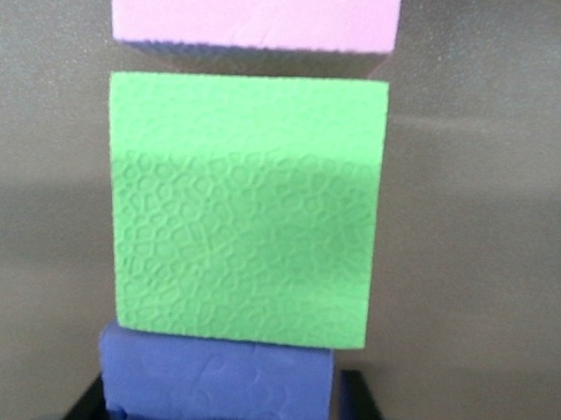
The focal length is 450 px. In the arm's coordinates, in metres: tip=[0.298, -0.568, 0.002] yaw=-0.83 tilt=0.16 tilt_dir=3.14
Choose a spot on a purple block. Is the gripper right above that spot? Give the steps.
Purple block: at (217, 411)
Where the gripper would land: (232, 399)
Error right in the image ≈ 0.004 m
Error up in the image ≈ 0.027 m (as if seen from straight overhead; perspective puts the point's pixel below the landing spot)
Image right, in the arm's axes = (cos(yaw), sin(yaw)) = (cos(-0.83), sin(-0.83)) = (0.675, -0.738)
Image up, in the arm's axes = (-sin(yaw), cos(yaw)) = (0.738, 0.675)
Move = error right × image right + error up × image up = 0.004 × (0.675, -0.738) + 0.027 × (0.738, 0.675) = (0.023, 0.015) m
Goal = tip + move = (0.298, -0.568) + (0.023, 0.015) = (0.321, -0.553) m
Distance to move = √(0.023² + 0.015²) = 0.027 m
Lined up (within 0.02 m)? 0.027 ≥ 0.02, so no
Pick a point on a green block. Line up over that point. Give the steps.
Green block: at (247, 208)
Where the gripper would land: (232, 399)
Error right in the image ≈ 0.014 m
Error up in the image ≈ 0.079 m
Image right, in the arm's axes = (cos(yaw), sin(yaw)) = (cos(-0.83), sin(-0.83)) = (0.675, -0.738)
Image up, in the arm's axes = (-sin(yaw), cos(yaw)) = (0.738, 0.675)
Move = error right × image right + error up × image up = 0.014 × (0.675, -0.738) + 0.079 × (0.738, 0.675) = (0.068, 0.043) m
Goal = tip + move = (0.298, -0.568) + (0.068, 0.043) = (0.366, -0.525) m
Distance to move = √(0.068² + 0.043²) = 0.080 m
Already lined up (within 0.02 m)? 0.080 ≥ 0.02, so no
